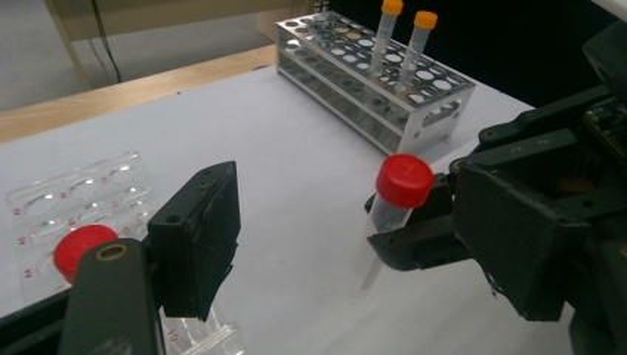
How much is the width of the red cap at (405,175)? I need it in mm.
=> 20 mm
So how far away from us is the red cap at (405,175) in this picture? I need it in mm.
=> Around 124 mm.
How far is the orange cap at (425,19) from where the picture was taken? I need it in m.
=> The orange cap at (425,19) sits about 0.317 m away.
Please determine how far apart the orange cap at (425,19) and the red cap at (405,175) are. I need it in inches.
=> About 10.2 in apart.
